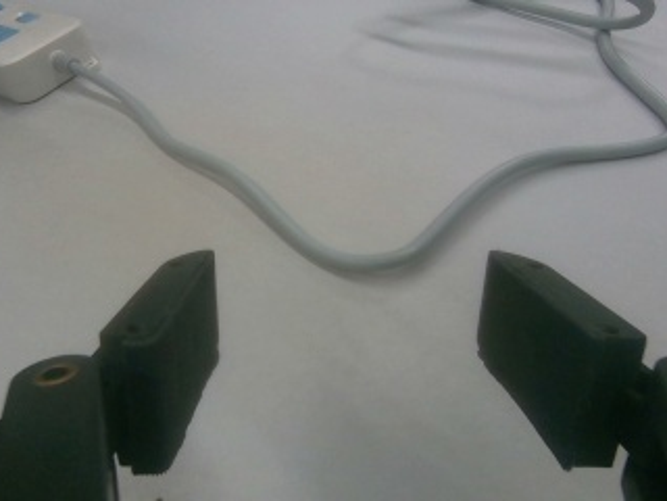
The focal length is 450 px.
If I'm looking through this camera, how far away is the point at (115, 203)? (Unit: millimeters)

230

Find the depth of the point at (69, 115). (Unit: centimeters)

28.2

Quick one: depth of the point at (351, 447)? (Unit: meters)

0.151

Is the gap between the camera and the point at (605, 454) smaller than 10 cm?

yes

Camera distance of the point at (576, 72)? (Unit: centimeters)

28.3

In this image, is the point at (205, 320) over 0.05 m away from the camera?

yes

